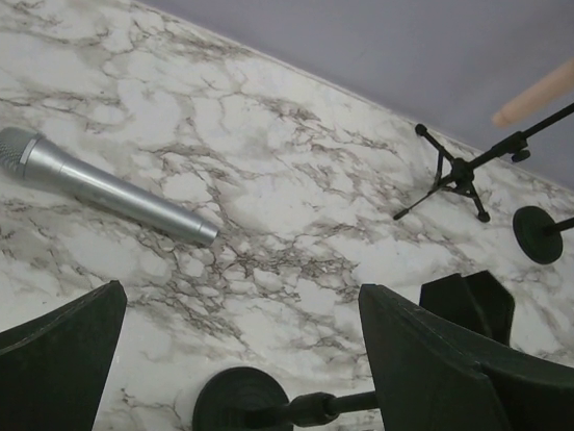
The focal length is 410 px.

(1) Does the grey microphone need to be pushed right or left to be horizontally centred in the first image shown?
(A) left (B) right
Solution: B
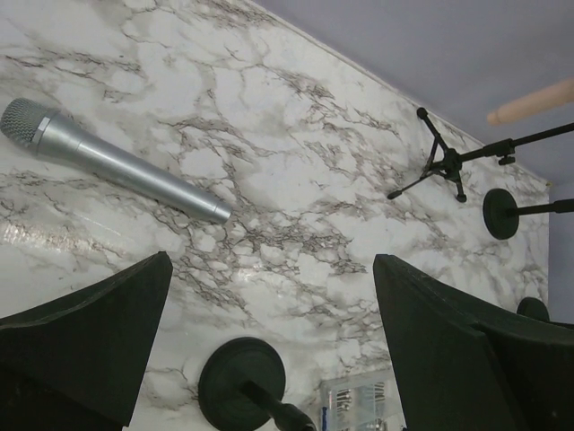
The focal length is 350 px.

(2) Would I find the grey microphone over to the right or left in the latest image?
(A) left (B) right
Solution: A
